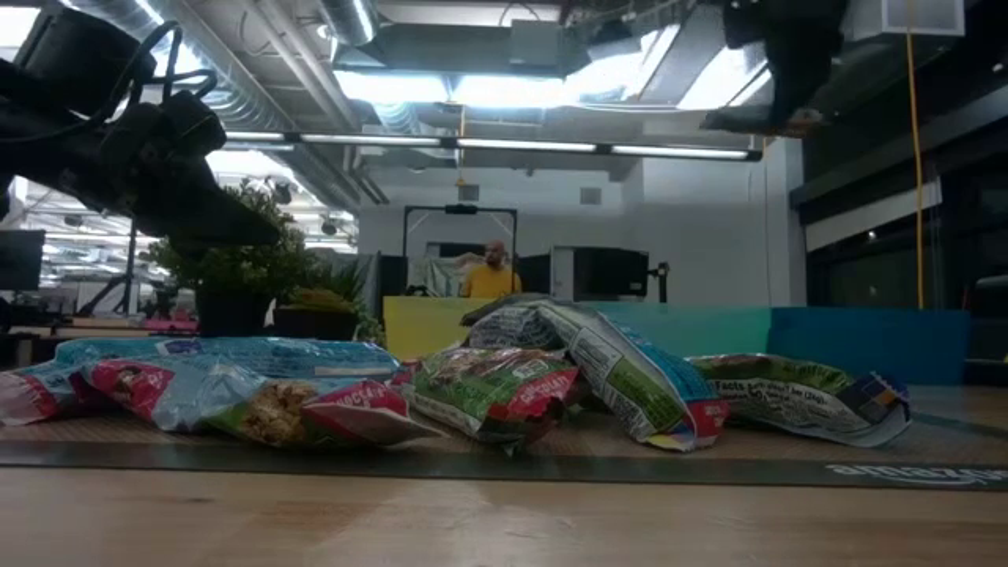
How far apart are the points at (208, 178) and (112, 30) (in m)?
0.130
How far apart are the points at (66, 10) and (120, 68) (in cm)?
4.7
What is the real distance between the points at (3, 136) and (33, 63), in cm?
5.8
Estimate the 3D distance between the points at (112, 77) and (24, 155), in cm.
8.4
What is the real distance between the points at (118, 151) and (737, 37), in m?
0.572
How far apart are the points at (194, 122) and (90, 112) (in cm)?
8.0
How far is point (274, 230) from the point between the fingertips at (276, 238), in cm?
0.8
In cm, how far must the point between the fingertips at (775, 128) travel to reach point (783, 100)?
3.0
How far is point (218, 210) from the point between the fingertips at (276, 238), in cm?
4.7
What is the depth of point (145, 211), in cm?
40.7
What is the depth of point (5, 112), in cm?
36.8
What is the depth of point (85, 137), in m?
0.379
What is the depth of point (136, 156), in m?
0.323
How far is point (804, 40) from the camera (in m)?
0.483
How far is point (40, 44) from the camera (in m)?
0.379
